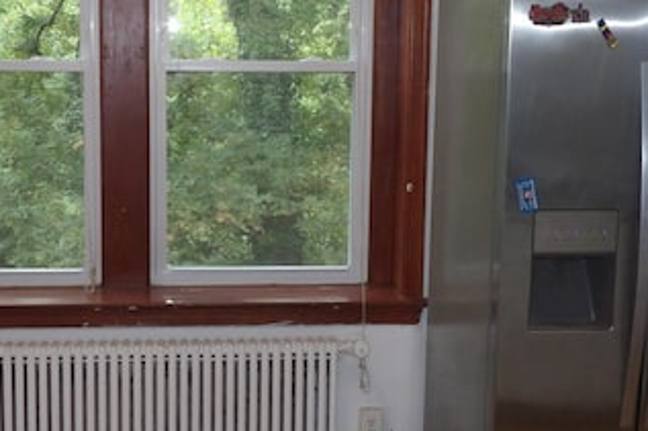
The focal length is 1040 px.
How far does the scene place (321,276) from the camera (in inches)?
139

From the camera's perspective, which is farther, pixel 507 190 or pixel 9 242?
pixel 9 242

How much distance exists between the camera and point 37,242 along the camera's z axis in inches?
134

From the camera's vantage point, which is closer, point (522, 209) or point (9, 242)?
point (522, 209)

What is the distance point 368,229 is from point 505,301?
88 centimetres

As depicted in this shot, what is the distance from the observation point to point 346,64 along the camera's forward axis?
11.2 feet

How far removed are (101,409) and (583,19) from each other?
1.84 metres

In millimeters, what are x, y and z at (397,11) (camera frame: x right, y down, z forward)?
(239, -666, 3391)

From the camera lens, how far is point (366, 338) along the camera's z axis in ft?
11.2

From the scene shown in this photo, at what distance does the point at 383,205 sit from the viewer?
3483 millimetres

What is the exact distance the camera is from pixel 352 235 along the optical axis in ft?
11.5

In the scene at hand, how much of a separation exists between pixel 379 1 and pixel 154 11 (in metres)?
0.73

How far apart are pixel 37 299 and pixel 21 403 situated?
12.9 inches

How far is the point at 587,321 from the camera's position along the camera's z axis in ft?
8.97

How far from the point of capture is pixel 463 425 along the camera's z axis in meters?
2.97

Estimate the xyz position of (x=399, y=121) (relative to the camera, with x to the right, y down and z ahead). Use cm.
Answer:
(25, -31, 340)

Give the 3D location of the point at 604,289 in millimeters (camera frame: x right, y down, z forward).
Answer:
(715, 188, 2694)

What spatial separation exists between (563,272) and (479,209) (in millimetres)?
272

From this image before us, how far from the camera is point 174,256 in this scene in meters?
3.46

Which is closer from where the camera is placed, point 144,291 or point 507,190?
point 507,190

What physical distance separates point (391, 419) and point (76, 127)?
4.64 feet
